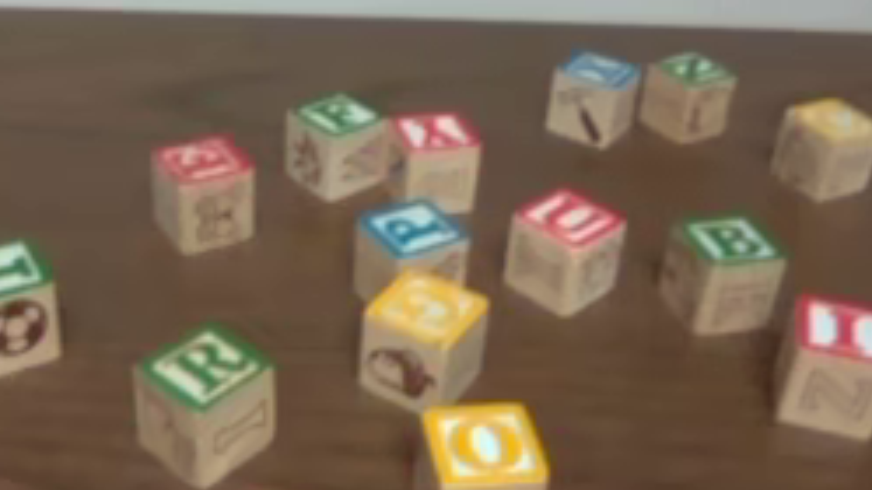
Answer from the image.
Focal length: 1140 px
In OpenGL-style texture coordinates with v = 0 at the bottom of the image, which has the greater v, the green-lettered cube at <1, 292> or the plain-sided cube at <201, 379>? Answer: The green-lettered cube.
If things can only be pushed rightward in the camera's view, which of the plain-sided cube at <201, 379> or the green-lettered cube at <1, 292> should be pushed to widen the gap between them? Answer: The plain-sided cube.
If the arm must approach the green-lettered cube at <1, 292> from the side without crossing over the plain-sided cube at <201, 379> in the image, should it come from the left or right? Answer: Left.
